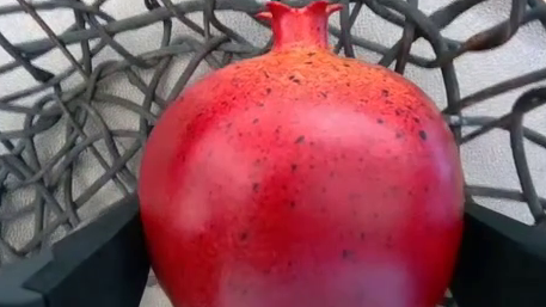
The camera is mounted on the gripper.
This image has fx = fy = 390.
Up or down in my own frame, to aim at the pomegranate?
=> up
